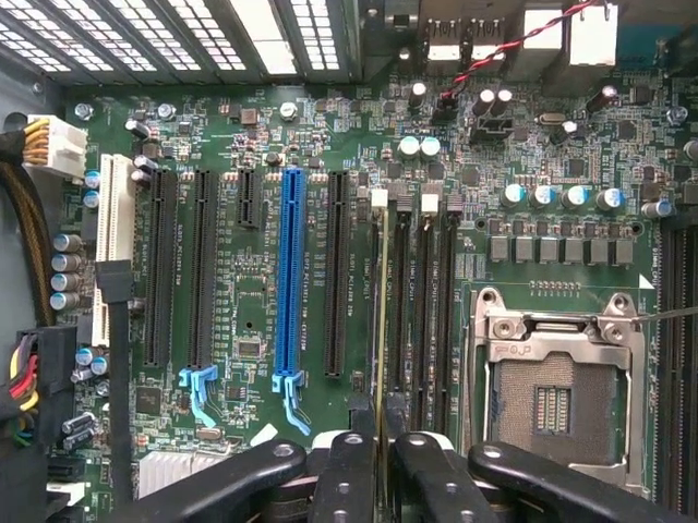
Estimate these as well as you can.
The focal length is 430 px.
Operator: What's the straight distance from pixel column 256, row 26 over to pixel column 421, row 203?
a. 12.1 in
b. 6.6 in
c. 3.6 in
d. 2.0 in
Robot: c. 3.6 in
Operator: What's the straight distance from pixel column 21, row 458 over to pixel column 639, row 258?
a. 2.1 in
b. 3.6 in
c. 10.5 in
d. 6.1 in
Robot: c. 10.5 in
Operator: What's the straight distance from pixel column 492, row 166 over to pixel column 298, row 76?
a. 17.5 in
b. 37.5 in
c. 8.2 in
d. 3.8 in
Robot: d. 3.8 in
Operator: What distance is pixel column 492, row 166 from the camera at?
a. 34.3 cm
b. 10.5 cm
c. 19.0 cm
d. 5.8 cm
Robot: c. 19.0 cm
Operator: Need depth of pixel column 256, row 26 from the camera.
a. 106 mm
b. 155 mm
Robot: b. 155 mm
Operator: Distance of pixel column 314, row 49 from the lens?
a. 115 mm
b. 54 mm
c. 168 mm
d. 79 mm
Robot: c. 168 mm
